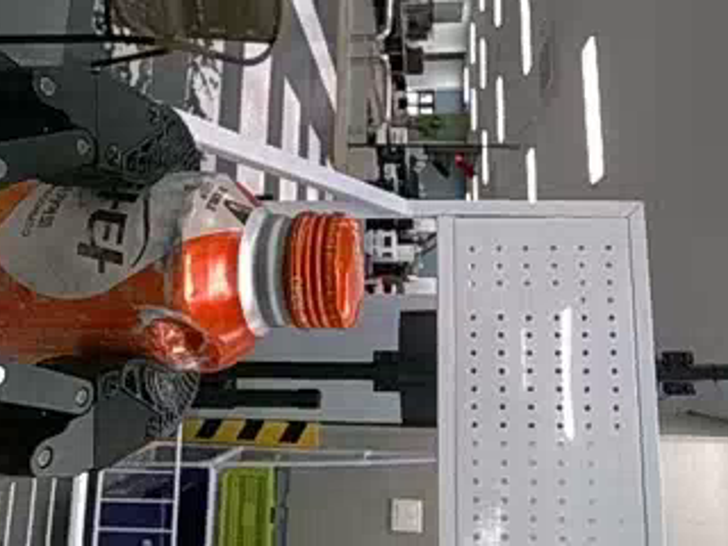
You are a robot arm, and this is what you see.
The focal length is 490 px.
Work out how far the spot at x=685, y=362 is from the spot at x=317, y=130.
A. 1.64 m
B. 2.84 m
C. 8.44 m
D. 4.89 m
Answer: D
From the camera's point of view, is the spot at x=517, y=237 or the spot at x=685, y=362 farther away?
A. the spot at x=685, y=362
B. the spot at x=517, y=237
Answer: A
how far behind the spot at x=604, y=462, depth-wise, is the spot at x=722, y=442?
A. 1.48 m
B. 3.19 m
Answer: A
